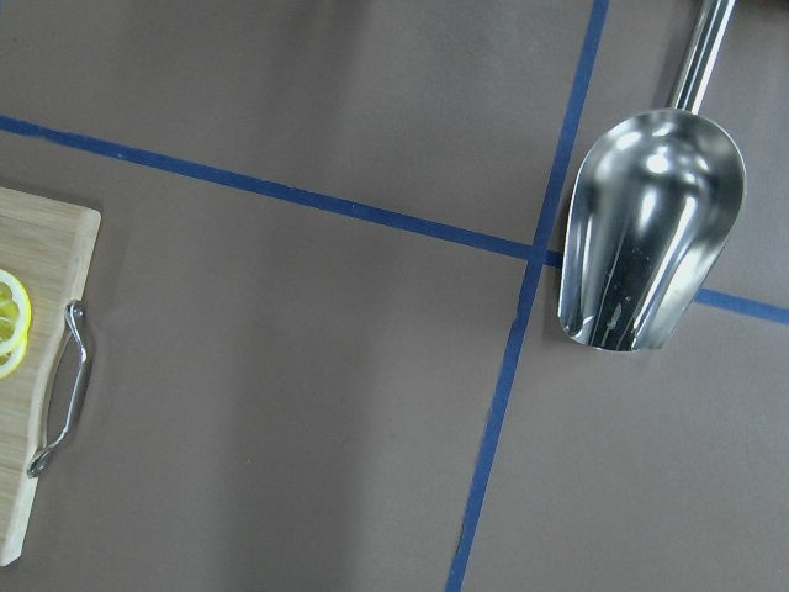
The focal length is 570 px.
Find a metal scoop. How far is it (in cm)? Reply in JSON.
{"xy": [658, 194], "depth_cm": 33.8}
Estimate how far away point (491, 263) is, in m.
0.376
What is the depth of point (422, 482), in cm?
37.6
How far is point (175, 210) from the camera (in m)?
0.382
